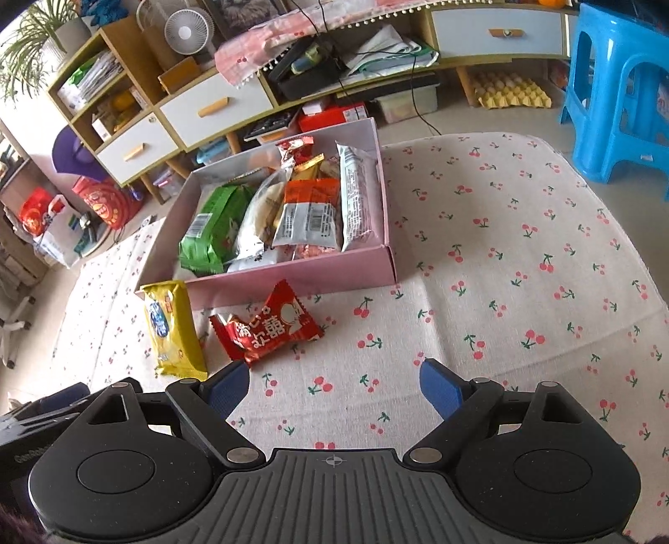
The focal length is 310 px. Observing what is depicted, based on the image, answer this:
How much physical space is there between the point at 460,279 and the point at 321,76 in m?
0.847

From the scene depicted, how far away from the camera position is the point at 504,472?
0.152ft

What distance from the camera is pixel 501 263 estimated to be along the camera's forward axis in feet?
0.711

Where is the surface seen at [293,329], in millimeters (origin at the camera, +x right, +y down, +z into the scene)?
(-31, 30, 225)

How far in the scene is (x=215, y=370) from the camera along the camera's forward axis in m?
0.245

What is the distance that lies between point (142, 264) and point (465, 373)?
413 mm

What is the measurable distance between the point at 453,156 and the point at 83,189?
155.6cm

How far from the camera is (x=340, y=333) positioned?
23.1 cm

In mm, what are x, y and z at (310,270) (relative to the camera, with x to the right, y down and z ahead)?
(-18, -13, 228)

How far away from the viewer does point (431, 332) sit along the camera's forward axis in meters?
0.208

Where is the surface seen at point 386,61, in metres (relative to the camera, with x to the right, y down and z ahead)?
(0.148, -0.664, 0.728)

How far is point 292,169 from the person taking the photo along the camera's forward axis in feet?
1.037

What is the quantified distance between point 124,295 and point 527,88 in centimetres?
133.2

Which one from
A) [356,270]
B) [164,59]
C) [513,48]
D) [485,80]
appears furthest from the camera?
[485,80]

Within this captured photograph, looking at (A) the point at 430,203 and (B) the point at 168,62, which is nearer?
(A) the point at 430,203

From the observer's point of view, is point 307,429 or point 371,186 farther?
point 371,186

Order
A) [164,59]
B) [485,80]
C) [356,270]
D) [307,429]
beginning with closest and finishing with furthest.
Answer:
[307,429] → [356,270] → [164,59] → [485,80]

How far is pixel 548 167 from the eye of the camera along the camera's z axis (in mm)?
251

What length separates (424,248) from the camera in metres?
0.247

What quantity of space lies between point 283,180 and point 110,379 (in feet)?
0.986

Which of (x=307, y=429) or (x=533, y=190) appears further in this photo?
(x=533, y=190)

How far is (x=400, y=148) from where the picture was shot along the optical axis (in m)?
0.333

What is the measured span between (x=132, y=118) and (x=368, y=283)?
123.0cm
